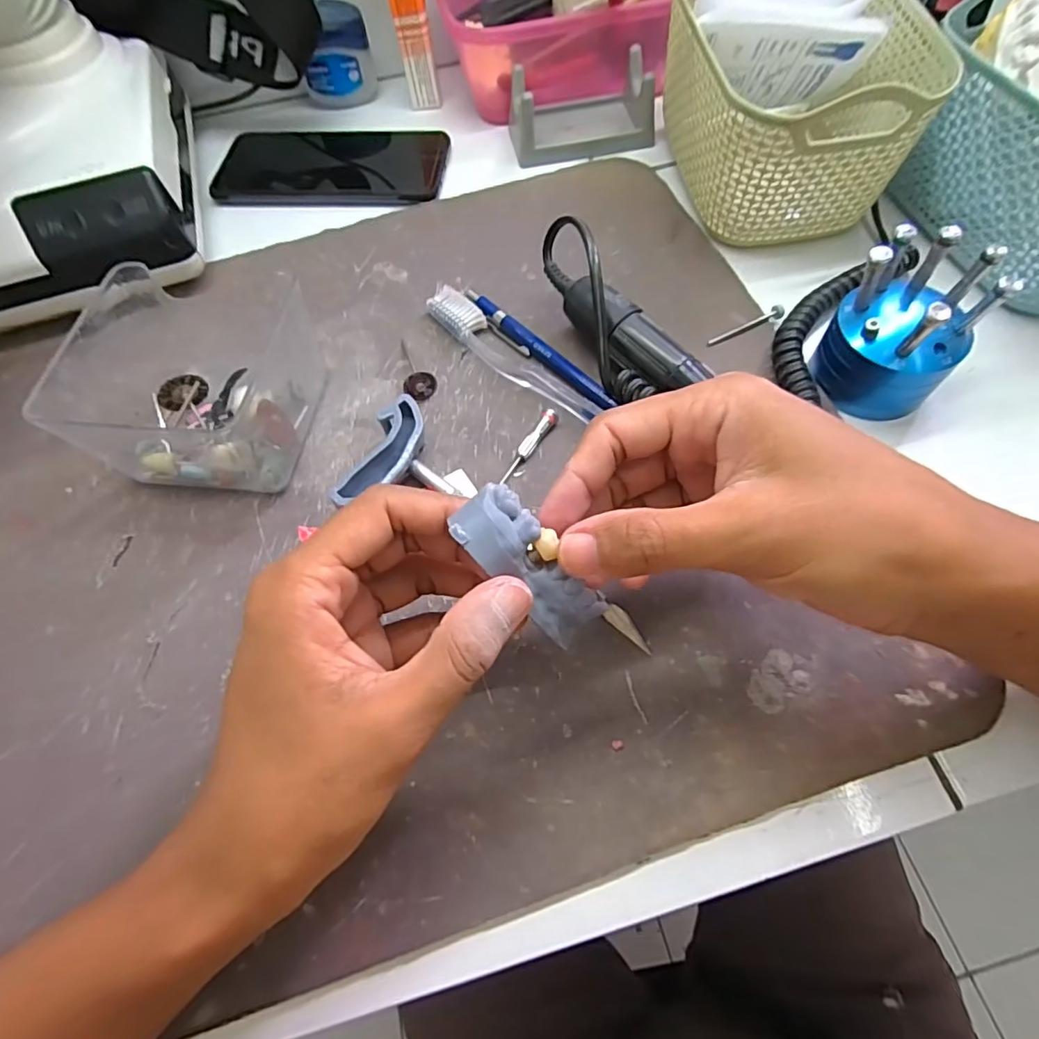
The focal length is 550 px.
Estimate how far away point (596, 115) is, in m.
0.365
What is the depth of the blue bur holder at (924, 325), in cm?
26.1
